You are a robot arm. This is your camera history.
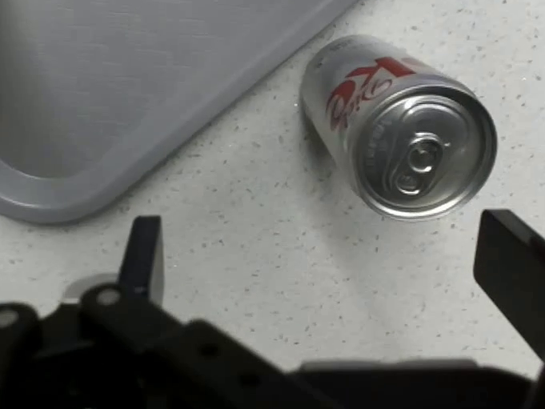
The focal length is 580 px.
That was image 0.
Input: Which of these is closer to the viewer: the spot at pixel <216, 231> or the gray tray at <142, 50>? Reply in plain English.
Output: The gray tray at <142, 50> is the nearer one.
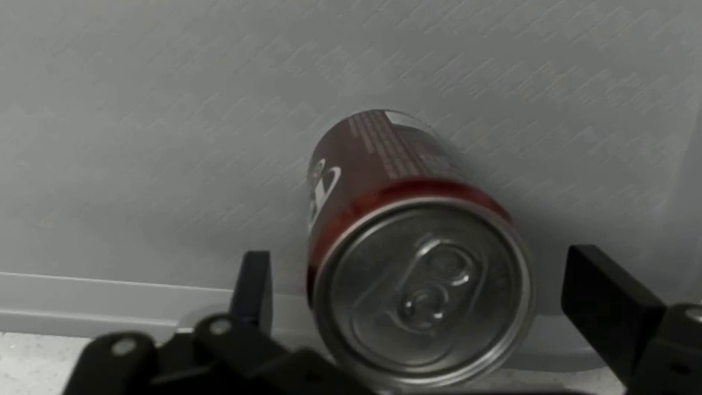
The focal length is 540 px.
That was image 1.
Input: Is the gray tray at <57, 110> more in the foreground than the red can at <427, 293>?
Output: nope
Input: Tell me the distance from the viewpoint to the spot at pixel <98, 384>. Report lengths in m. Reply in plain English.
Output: Roughly 0.091 m from the viewpoint.
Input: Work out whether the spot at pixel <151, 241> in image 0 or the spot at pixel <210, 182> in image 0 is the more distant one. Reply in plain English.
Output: I'd go with the spot at pixel <210, 182> in image 0.
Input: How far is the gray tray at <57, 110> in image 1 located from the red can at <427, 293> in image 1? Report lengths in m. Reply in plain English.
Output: About 0.169 m, straight-line.
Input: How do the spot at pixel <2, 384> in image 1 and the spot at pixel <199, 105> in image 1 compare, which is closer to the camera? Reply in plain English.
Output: That's the spot at pixel <199, 105> in image 1.
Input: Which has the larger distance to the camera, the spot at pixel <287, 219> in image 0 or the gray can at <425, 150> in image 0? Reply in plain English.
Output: The spot at pixel <287, 219> in image 0, by depth.
